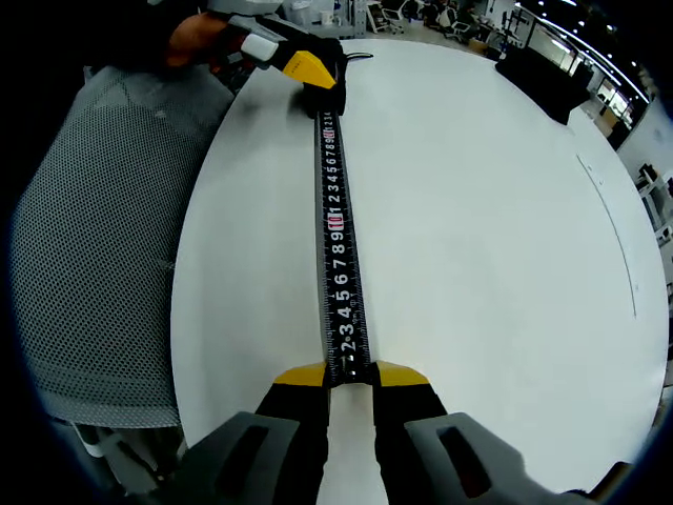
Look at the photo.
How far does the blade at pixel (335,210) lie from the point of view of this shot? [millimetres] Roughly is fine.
148

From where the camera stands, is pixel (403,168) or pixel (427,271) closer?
pixel (427,271)

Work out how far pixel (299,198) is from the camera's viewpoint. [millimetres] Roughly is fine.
170

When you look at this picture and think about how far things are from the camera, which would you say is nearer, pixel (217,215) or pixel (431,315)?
pixel (431,315)

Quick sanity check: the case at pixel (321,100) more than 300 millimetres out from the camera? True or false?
false

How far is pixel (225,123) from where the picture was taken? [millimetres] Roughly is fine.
226

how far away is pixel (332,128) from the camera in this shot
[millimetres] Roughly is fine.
186

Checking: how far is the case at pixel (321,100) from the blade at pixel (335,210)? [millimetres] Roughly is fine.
138

